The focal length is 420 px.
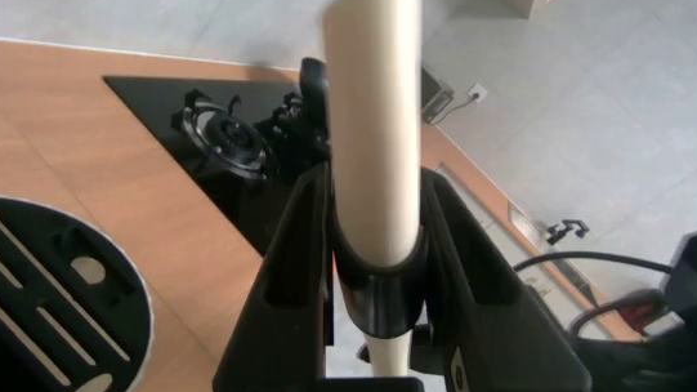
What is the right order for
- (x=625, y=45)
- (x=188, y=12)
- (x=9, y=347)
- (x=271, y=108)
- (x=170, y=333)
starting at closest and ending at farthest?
(x=9, y=347)
(x=170, y=333)
(x=188, y=12)
(x=271, y=108)
(x=625, y=45)

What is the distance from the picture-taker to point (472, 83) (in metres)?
1.74

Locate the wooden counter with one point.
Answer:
(86,156)

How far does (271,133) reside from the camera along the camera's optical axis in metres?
0.85

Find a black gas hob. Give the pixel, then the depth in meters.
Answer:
(220, 137), 0.679 meters

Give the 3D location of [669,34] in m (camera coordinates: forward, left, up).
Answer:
(1.442, -1.093, 0.551)

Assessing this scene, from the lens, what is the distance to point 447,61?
1.76 meters

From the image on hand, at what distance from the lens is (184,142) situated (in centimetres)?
64.6

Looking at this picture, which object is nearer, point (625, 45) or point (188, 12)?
point (188, 12)

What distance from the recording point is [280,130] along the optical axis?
2.870ft

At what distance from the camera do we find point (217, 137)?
26.66 inches

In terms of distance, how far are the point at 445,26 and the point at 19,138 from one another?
1614 millimetres

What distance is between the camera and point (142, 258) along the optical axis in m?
0.47

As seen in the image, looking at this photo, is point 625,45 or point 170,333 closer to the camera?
point 170,333

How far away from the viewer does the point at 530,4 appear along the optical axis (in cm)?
144.0

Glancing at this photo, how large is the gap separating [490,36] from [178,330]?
1630 millimetres

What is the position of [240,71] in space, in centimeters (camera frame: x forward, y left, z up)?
(95.2, 24.5, 28.2)

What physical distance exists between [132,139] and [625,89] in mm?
1639

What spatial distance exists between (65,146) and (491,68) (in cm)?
157.5
